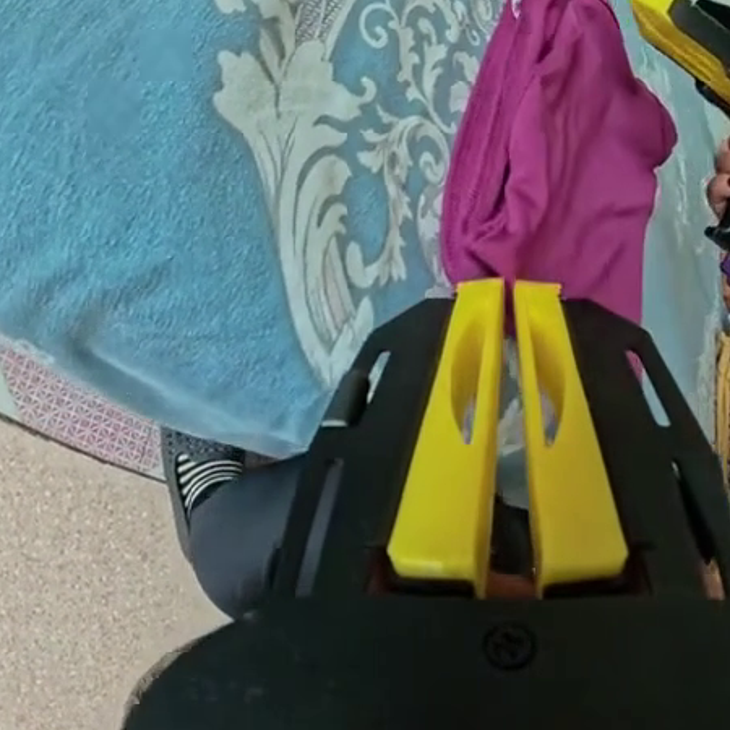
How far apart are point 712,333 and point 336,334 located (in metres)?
1.028

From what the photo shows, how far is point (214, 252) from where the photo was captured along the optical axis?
0.559 ft

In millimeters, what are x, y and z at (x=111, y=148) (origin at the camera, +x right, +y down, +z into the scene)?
(-96, -71, 143)

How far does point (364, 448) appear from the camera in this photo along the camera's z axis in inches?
3.32

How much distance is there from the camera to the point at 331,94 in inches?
8.11

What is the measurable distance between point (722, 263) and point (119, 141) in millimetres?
1352

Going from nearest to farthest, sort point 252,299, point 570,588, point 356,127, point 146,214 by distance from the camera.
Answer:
point 570,588 < point 146,214 < point 252,299 < point 356,127

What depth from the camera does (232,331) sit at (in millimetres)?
185

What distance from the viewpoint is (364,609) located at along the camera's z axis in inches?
2.29

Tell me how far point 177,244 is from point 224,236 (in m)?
0.019

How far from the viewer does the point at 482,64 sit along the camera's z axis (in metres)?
0.285

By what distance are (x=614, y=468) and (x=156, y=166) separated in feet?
0.563

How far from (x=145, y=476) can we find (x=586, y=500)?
2.788 ft

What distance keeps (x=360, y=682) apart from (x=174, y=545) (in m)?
0.890

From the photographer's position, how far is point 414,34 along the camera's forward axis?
242mm

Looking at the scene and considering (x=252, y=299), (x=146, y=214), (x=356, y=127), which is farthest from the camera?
(x=356, y=127)

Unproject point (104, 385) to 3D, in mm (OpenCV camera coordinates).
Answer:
(-131, 13, 217)

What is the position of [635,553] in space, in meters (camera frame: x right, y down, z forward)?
(0.039, 0.031, 0.059)

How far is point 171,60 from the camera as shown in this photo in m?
0.151

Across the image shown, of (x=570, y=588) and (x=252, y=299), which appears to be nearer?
(x=570, y=588)

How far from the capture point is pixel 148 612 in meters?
0.768

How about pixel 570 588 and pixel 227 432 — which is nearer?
pixel 570 588

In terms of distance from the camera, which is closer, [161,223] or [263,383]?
[161,223]
